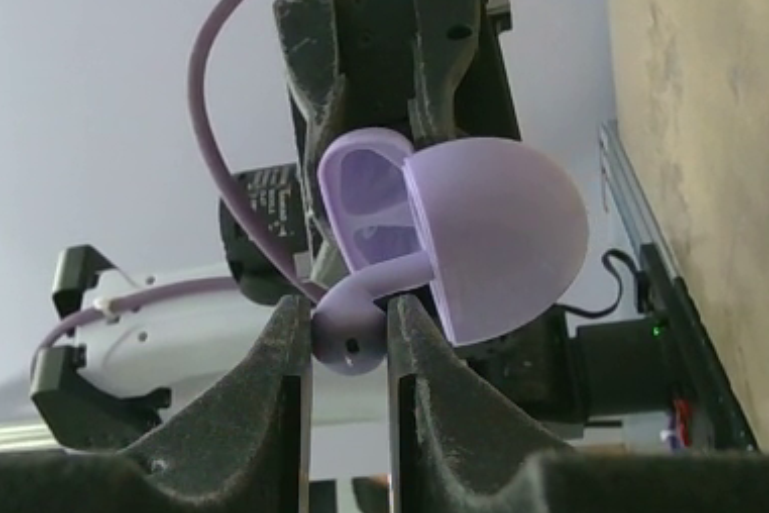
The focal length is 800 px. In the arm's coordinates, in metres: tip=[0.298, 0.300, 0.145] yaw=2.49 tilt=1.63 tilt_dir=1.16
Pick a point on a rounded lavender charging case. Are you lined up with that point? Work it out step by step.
Rounded lavender charging case: at (477, 219)
Going straight down, the gripper lands at: (356, 308)
Error right in the image ~ -0.005 m (measured parallel to the ground, though from here the point appears right of the landing spot)
Error up in the image ~ -0.014 m (measured parallel to the ground, though from here the point appears above the landing spot)
Image right, in the arm's axes = (cos(yaw), sin(yaw)) = (cos(2.49), sin(2.49)) = (-0.795, 0.606)
Image up, in the arm's axes = (-sin(yaw), cos(yaw)) = (-0.606, -0.795)
Move = error right * image right + error up * image up = -0.005 * (-0.795, 0.606) + (-0.014) * (-0.606, -0.795) = (0.012, 0.008) m
Goal = tip + move = (0.298, 0.300) + (0.012, 0.008) = (0.310, 0.308) m
Length of the move = sqrt(0.012**2 + 0.008**2) = 0.014 m
Lined up (within 0.02 m)? 0.014 < 0.02, so yes
